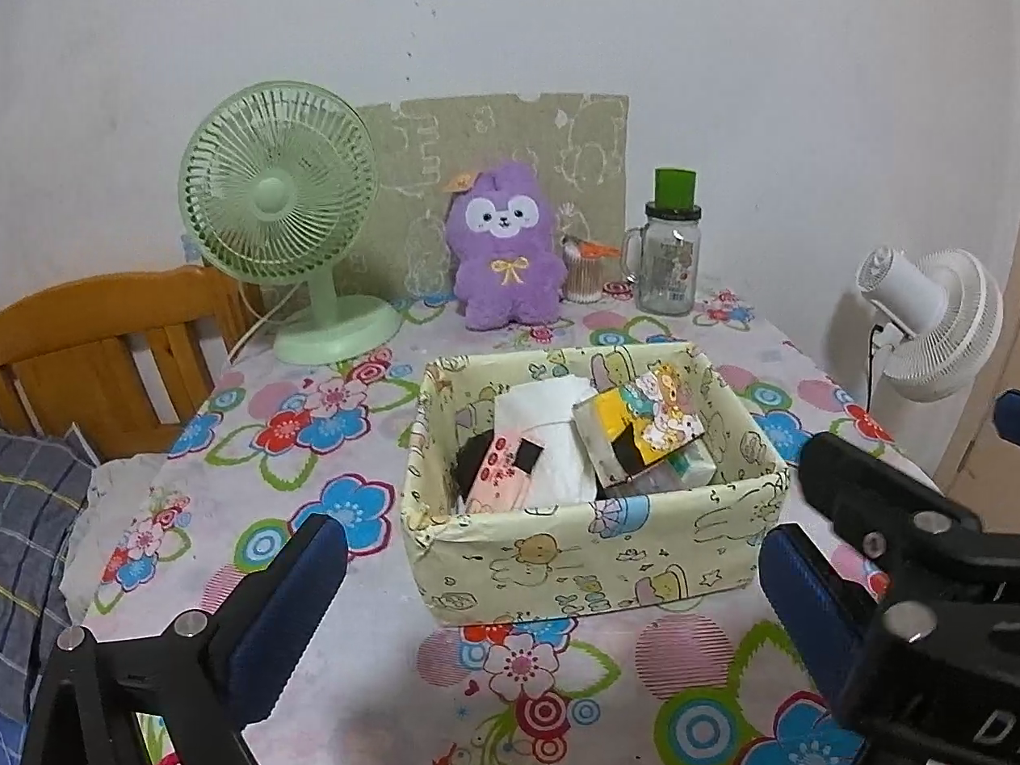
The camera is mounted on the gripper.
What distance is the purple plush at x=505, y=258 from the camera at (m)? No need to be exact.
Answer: Roughly 0.58 m.
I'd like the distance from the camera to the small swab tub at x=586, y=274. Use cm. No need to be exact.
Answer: Roughly 65 cm.
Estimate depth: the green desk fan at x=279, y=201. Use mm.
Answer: Roughly 401 mm.
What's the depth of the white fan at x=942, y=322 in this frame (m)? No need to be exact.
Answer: Roughly 0.64 m.
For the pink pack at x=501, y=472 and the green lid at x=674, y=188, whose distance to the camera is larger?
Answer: The green lid.
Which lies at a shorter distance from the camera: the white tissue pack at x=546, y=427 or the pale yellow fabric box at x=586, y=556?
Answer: The pale yellow fabric box.
